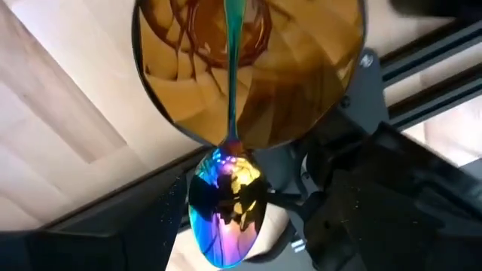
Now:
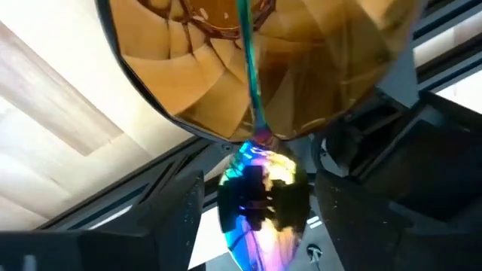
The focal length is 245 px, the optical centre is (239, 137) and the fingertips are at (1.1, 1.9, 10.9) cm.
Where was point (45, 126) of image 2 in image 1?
[57, 133]
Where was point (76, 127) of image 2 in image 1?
[84, 136]
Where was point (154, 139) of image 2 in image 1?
[153, 153]
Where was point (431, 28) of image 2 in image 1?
[399, 72]
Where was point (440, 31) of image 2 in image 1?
[407, 76]
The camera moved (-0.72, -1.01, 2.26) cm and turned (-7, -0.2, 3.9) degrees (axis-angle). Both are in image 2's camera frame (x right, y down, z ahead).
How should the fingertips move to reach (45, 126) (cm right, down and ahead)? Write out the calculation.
In image 1: (57, 133)
Lens distortion: small, but the parallax is too slight for a reliable depth
Depth by eye ~ 19.6 cm
Right of the camera ~ -15.7 cm
Down from the camera ~ -0.9 cm
From the fingertips = (right, down, depth) - fingertips = (-15.7, -0.9, 19.6) - (1.1, 1.9, 10.9) = (-16.8, -2.8, 8.7) cm
Between the fingers? no
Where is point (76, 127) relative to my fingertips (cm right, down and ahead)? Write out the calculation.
In image 1: (84, 136)
Lens distortion: small
Corrected for the turn = (84, 136) rotated by (7, 0.2, -3.9) degrees = (84, 117)
Parallax in y = 117 - 127 = -10 px
Pixels from centre = 117 - 137 = -20 px
Depth = (focal length * move down - pixels from centre * move ahead) / parallax = (245 * (-1.01) - (-20) * 2.26) / (-10) = (-247.45 - (-45.2)) / (-10) = -202.25 / (-10) = 20.2 cm
Right of the camera ~ -13.6 cm
Down from the camera ~ -0.8 cm
From the fingertips = (right, down, depth) - fingertips = (-13.6, -0.8, 20.2) - (1.1, 1.9, 10.9) = (-14.7, -2.7, 9.3) cm
Between the fingers? no
